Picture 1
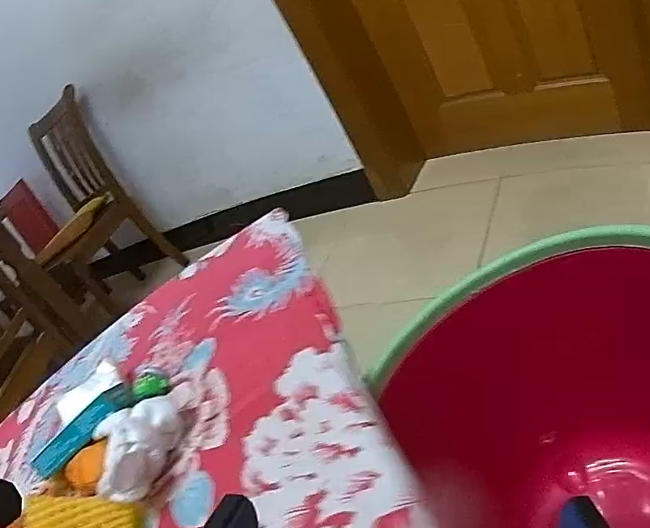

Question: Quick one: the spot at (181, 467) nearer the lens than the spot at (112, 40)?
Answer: Yes.

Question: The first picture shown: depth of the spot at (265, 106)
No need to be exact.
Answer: I'd estimate 1.6 meters.

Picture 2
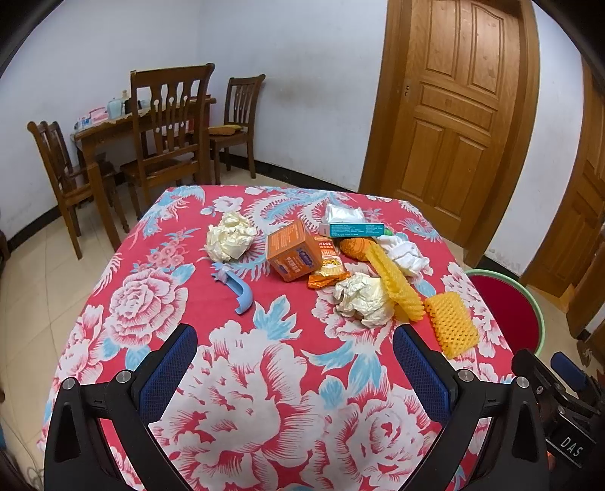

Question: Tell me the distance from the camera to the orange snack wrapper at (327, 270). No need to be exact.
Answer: 0.3 meters or so.

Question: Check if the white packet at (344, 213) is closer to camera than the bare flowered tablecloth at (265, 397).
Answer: No.

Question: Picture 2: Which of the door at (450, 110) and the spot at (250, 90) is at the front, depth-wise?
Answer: Going with the door at (450, 110).

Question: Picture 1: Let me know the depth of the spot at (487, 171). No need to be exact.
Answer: I'd say 1.5 meters.

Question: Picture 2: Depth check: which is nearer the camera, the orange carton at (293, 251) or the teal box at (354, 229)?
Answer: It looks like the orange carton is nearer.

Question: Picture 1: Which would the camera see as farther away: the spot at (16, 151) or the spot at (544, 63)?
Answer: I think the spot at (16, 151).

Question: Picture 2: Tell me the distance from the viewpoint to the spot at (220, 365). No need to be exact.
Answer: Maybe 0.2 meters.

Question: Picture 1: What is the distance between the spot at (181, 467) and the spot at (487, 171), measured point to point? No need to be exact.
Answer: ~1.4 meters

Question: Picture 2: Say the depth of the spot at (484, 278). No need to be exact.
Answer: 0.4 meters.

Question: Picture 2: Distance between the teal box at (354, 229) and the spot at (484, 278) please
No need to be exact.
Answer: Estimated: 0.3 meters.

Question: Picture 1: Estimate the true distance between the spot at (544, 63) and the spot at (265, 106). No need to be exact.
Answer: Close to 0.9 meters.

